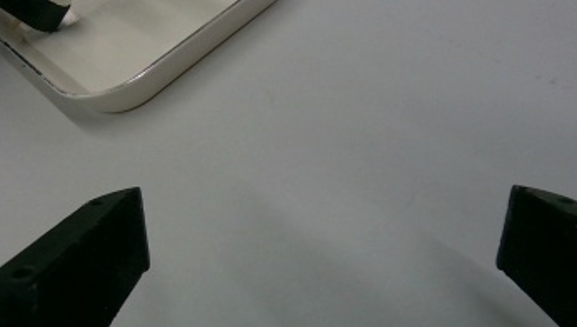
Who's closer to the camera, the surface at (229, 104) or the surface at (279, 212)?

surface at (279, 212)

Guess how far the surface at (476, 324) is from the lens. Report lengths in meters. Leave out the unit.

0.102

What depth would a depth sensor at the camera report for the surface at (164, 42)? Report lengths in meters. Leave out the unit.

0.205

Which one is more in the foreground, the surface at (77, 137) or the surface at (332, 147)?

surface at (332, 147)

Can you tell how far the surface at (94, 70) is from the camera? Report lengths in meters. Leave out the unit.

0.201

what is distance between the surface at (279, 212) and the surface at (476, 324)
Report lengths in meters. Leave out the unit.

0.071

